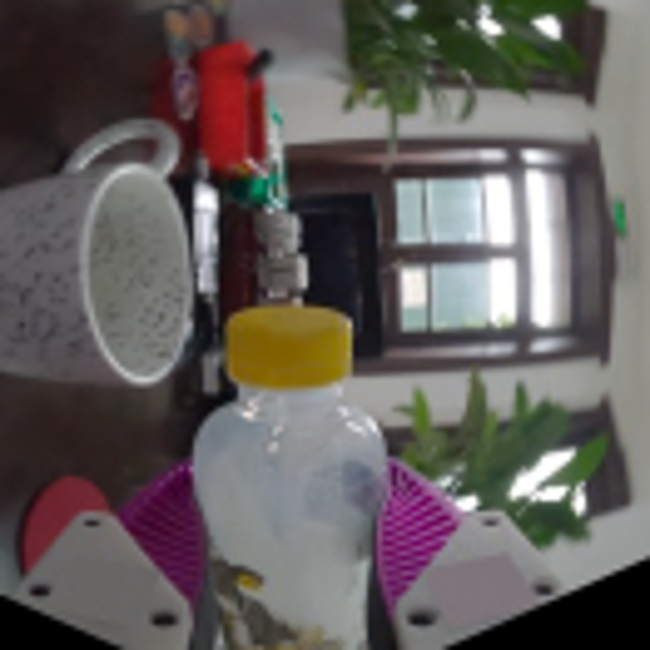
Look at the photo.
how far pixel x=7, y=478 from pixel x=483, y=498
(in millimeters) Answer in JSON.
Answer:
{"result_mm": 634}
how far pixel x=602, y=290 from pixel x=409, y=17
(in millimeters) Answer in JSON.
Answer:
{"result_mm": 3434}
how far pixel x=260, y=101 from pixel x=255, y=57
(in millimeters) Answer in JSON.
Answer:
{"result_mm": 101}
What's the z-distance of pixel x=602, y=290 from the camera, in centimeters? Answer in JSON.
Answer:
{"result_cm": 307.5}
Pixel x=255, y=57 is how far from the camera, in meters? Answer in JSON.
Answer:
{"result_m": 0.365}
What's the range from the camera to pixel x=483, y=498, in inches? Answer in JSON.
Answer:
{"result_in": 23.9}
